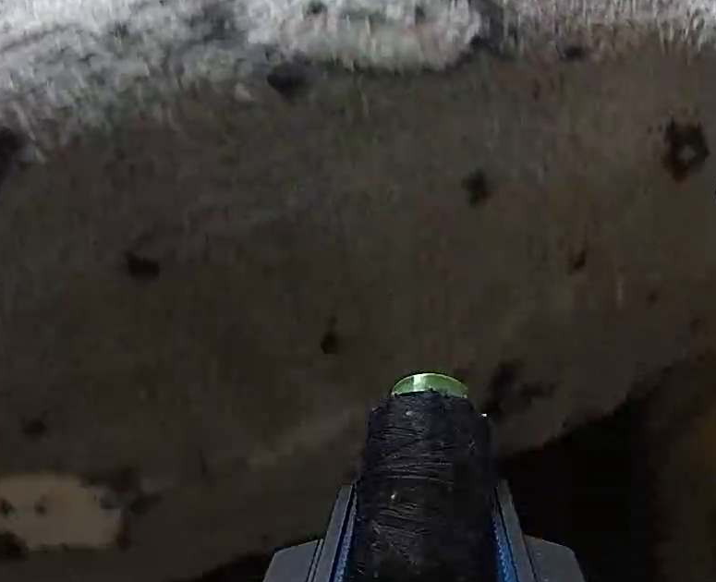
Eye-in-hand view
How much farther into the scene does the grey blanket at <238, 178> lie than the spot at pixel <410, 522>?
54 millimeters.
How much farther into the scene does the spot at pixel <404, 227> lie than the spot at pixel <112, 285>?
22 millimeters.
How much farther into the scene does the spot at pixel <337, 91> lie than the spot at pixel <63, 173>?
21 millimeters.
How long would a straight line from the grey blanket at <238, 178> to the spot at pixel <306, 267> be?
31 millimeters.
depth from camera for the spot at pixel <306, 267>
160 millimeters.
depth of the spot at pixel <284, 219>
153 millimeters.
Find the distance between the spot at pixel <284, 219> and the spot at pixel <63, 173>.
63 millimeters.
